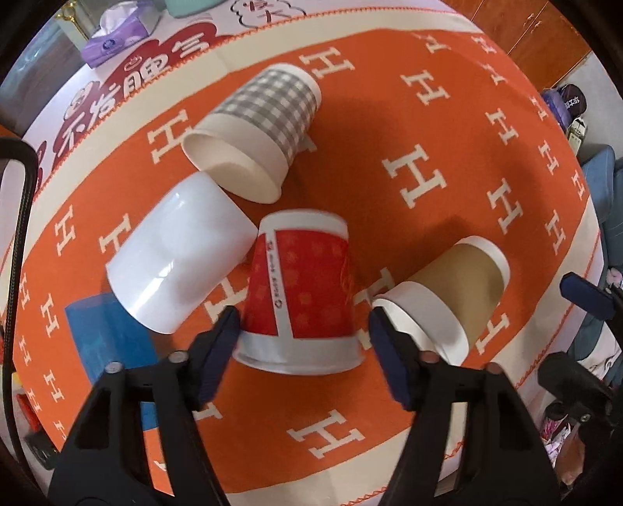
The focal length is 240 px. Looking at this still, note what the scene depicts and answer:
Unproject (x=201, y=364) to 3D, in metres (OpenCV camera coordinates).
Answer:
(-0.038, 0.044, 0.074)

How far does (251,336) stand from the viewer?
0.108 meters

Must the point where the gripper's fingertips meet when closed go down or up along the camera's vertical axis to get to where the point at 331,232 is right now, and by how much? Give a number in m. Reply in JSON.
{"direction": "up", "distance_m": 0.041}

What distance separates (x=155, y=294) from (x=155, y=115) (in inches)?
7.68

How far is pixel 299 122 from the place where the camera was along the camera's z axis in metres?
0.138

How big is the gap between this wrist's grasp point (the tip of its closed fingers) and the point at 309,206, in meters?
0.079

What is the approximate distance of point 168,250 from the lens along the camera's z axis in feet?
0.387

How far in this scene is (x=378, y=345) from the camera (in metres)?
0.101

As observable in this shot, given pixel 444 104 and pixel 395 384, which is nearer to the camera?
pixel 395 384

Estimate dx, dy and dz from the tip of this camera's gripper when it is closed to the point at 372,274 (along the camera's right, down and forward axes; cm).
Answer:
(4.9, -1.3, 4.1)

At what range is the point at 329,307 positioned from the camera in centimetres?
11.0

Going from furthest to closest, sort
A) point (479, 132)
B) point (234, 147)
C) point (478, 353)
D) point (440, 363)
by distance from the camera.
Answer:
1. point (479, 132)
2. point (478, 353)
3. point (234, 147)
4. point (440, 363)

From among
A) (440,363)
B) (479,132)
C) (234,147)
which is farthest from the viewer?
(479,132)

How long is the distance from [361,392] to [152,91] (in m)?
0.374

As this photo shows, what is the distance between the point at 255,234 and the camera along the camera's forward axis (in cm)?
14.7

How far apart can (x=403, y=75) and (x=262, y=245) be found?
0.239m

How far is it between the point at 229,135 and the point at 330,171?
93 mm

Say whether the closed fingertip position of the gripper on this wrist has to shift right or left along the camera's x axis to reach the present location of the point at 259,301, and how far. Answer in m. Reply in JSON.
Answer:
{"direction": "left", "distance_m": 0.022}

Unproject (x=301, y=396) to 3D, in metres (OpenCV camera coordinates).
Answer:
(-0.003, 0.118, 0.158)

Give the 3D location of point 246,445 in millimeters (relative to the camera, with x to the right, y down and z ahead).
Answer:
(-52, 176, 150)

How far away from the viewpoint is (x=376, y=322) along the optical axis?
0.353ft

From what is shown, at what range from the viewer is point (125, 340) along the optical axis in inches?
4.81

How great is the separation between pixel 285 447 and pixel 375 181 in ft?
0.782

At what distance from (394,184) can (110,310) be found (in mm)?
235

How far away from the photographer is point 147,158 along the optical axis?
0.602 feet

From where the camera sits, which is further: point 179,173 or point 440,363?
point 179,173

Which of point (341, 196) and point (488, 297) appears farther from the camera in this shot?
point (341, 196)
